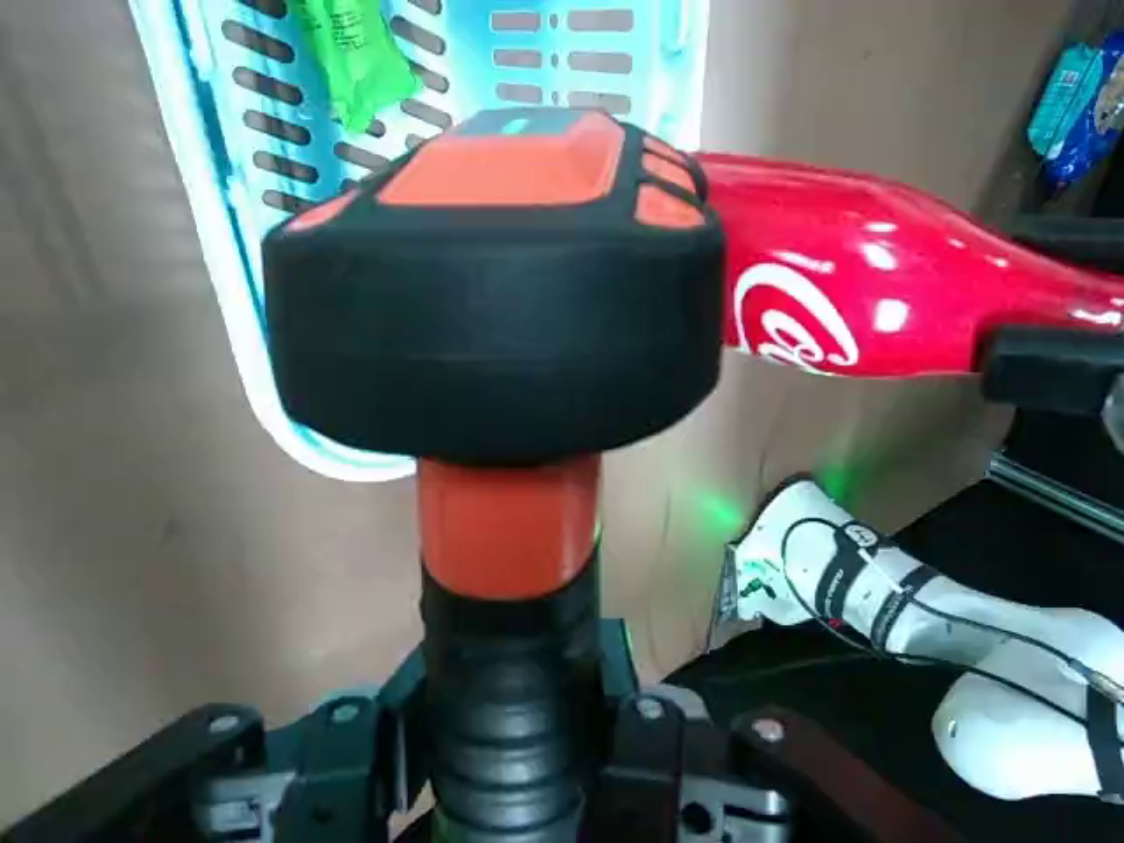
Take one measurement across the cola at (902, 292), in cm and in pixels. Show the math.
Physical span ≈ 3.7 cm
Endpoints: (889, 377), (918, 191)
Span in pixels = √((918 − 889)² + (377 − 191)²) = 188 px
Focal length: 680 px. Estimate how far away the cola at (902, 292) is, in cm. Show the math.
Depth = focal length × physical span / span in pixels = 680 × 3.7 / 188 = 13.4 cm
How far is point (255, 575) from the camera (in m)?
0.516
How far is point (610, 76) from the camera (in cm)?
35.3
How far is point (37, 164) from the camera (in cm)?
34.4
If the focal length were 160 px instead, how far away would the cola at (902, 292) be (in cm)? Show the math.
Depth = focal length × physical span / span in pixels = 160 × 3.7 / 188 = 3.1 cm
